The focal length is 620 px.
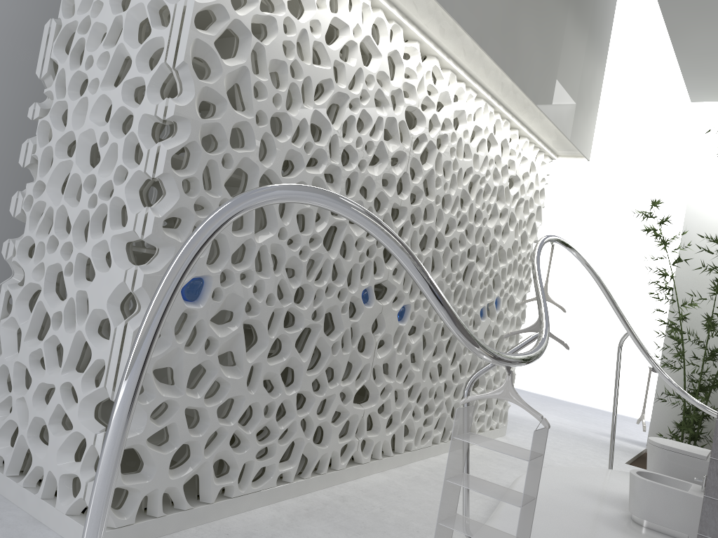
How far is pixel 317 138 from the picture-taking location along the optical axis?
12.1 feet

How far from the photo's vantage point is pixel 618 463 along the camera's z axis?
647 cm

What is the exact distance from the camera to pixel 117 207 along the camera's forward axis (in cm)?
295

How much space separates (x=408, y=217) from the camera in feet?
14.9

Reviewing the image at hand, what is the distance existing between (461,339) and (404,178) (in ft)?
7.70

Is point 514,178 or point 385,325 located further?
point 514,178

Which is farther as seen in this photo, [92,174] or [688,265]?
[688,265]

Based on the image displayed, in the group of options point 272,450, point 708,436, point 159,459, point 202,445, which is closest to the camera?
point 159,459

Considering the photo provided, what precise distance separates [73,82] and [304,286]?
1662 mm

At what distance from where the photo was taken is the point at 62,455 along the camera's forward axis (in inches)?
116

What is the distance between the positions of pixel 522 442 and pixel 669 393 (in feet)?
6.50

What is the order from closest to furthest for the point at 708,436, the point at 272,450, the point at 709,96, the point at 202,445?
the point at 202,445 < the point at 272,450 < the point at 709,96 < the point at 708,436

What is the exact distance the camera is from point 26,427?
3.10m

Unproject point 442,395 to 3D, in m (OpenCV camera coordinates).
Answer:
(0.73, 1.11, 5.43)

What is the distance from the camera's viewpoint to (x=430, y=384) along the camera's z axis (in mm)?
5187

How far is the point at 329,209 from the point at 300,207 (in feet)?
5.36

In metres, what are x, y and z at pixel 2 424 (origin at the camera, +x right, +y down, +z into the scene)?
(-1.85, 0.81, 3.23)

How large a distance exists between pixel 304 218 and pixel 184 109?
3.65ft

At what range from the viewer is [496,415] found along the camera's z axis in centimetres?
664

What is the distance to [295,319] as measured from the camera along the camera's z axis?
3707 mm

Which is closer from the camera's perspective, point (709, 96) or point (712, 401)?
point (709, 96)

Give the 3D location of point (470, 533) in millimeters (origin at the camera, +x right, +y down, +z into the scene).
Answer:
(485, 1148, 2697)

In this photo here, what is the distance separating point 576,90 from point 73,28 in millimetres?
4555
